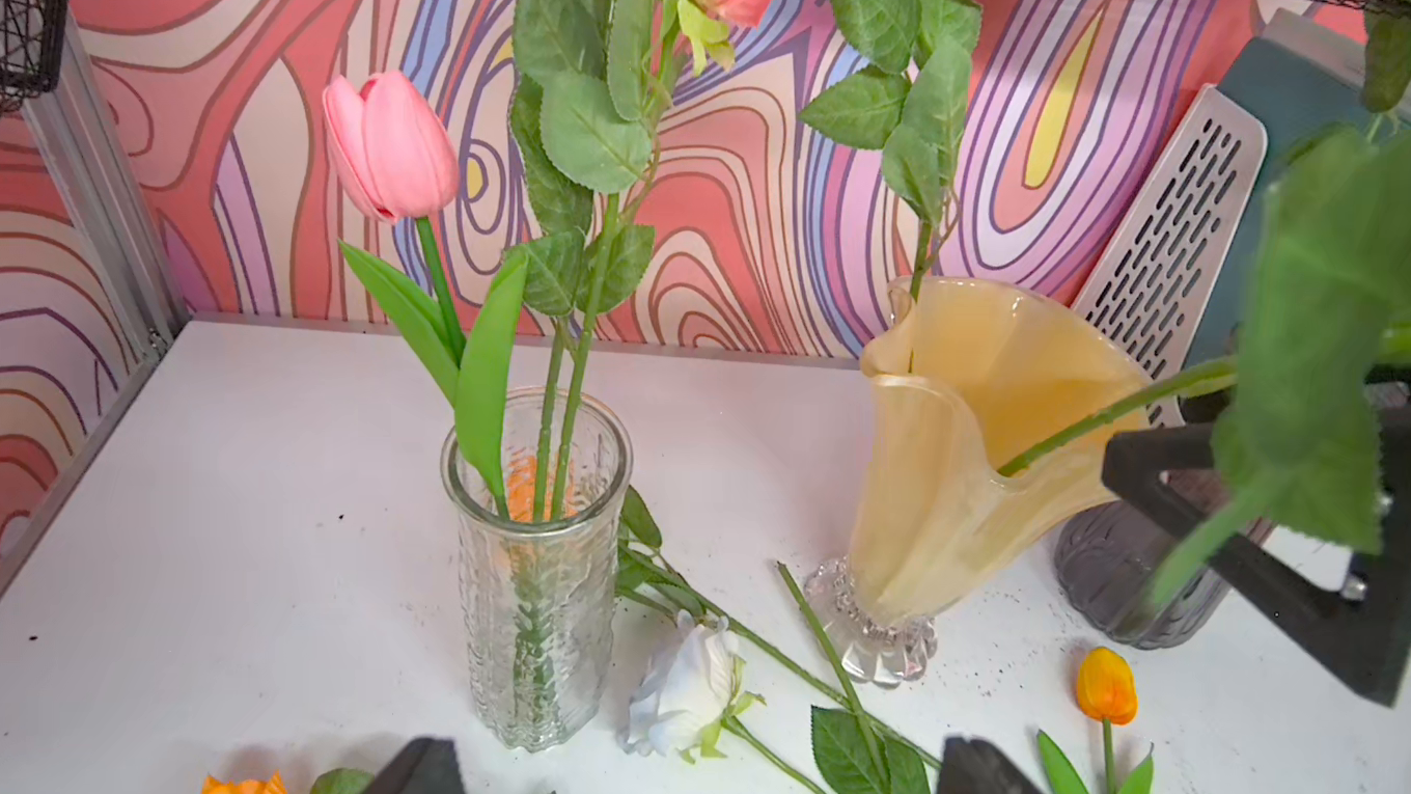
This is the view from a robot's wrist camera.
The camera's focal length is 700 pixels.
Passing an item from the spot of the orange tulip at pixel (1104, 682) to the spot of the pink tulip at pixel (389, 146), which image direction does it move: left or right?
left
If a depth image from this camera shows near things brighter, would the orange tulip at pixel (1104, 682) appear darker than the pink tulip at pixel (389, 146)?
yes
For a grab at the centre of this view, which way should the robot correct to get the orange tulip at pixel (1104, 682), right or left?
right
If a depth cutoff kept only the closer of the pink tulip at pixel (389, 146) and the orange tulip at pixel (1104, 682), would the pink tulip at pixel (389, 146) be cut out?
no
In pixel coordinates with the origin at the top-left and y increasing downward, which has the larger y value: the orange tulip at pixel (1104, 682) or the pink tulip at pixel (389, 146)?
the orange tulip
